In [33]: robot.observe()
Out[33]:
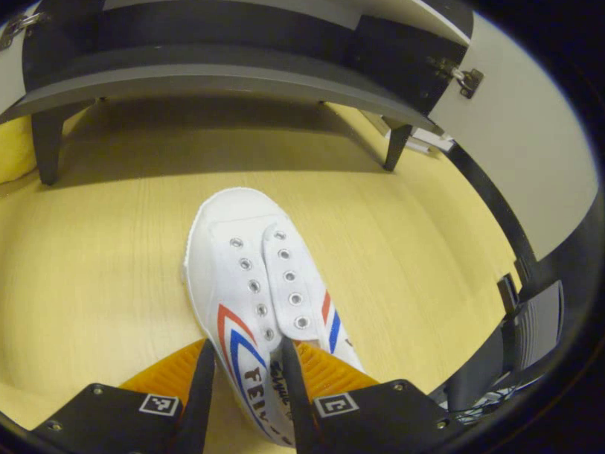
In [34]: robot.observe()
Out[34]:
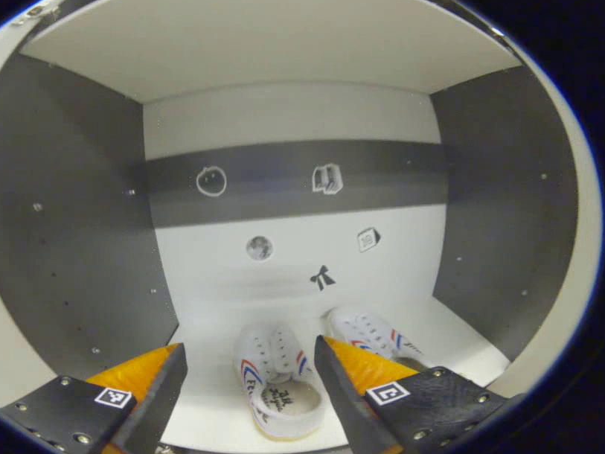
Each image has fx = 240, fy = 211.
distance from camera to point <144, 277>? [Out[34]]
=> Looks like 0.264m.
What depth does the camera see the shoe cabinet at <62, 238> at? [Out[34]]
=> Roughly 0.123m from the viewpoint.
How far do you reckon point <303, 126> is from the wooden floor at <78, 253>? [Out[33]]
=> 0.355m or so.
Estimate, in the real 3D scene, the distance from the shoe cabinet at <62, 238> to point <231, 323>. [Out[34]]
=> approx 0.304m
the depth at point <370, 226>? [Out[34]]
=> About 0.372m.
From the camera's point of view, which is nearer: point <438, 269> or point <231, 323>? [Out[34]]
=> Going with point <231, 323>.
